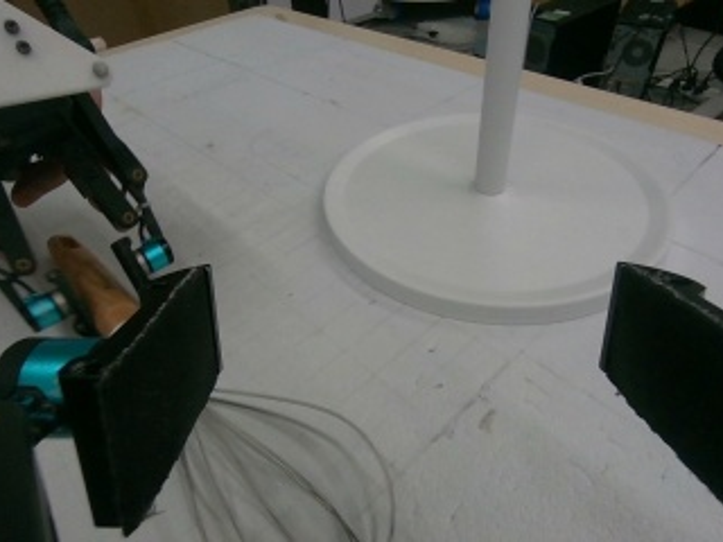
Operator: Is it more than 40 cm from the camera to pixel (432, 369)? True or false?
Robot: False.
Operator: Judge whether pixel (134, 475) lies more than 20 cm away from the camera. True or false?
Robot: False.
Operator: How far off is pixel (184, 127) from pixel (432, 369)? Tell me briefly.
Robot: My estimate is 32.4 cm.
